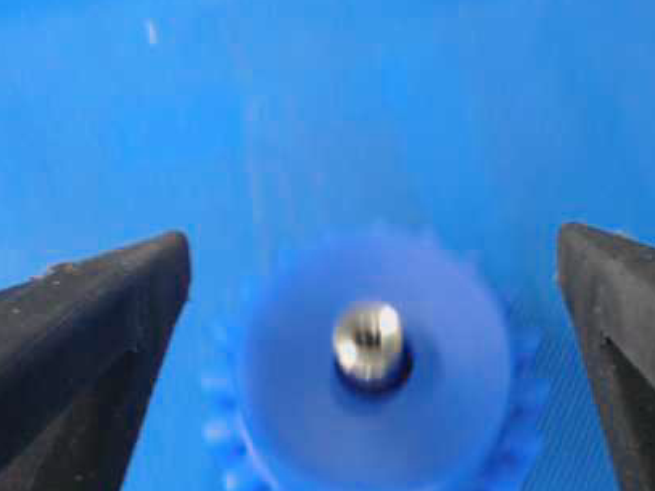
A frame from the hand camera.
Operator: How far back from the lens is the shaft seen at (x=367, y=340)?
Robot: 17.8 cm
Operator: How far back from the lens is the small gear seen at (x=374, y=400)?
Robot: 17.7 cm
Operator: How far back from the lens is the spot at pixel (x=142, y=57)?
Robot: 25.9 cm
